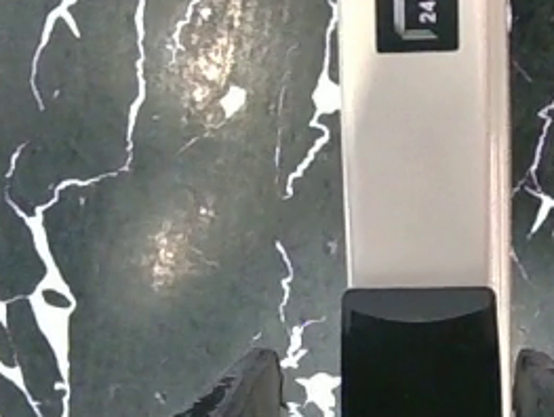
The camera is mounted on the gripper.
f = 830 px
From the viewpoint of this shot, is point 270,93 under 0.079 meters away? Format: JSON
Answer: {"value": false}
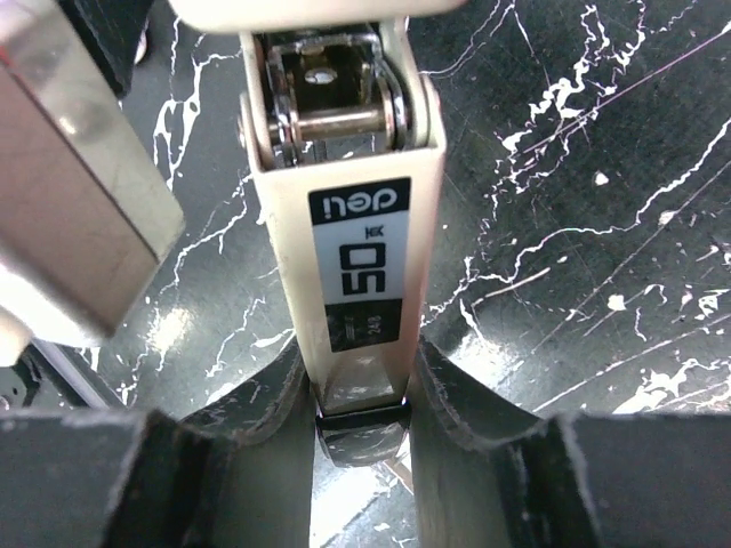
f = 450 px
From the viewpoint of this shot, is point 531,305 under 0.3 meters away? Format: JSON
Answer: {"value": true}
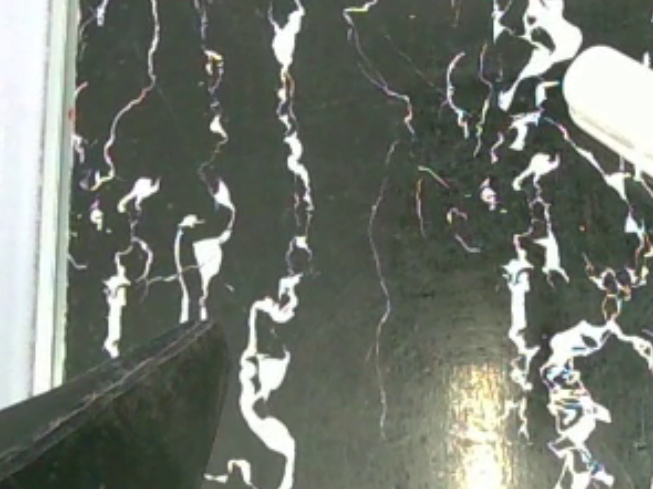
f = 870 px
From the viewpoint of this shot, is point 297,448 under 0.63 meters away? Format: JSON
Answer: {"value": true}
